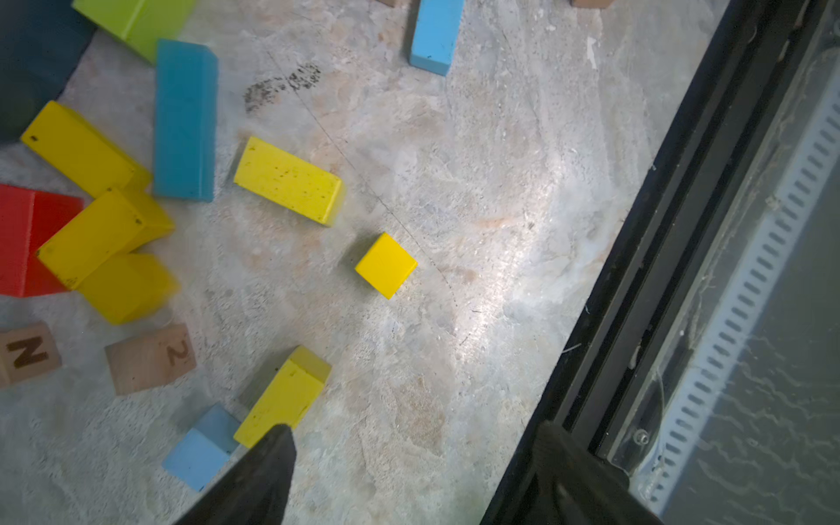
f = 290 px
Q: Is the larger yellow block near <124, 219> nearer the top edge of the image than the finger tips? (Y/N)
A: Y
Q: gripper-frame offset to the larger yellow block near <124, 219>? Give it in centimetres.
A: left by 17.0 cm; up by 3.3 cm; forward by 10.2 cm
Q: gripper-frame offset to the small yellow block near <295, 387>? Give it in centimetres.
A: left by 7.5 cm; down by 6.0 cm; forward by 7.1 cm
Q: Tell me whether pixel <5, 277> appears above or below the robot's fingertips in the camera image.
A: above
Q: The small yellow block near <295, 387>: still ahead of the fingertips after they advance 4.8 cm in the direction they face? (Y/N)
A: Y
